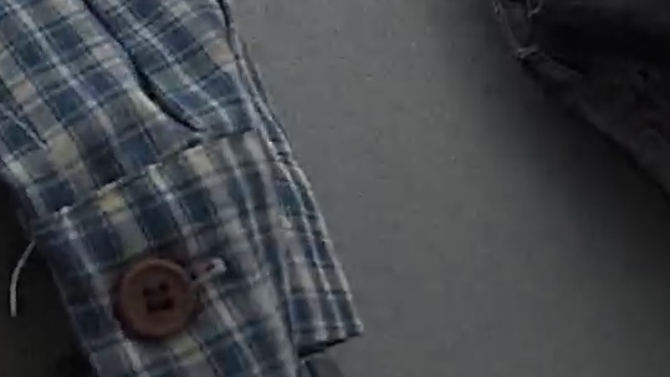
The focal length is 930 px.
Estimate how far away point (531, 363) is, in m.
0.28
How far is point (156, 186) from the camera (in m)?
0.14
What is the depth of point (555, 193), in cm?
36.4
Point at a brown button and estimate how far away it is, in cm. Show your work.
Position in the image: (154, 294)
Edges: (142, 339), (169, 260)
Size in pixels = √((169 − 142)² + (339 − 260)²) = 83 px
Physical size ≈ 1.3 cm
Depth = focal length × physical size / size in pixels = 930 × 1.3 / 83 = 14.6 cm
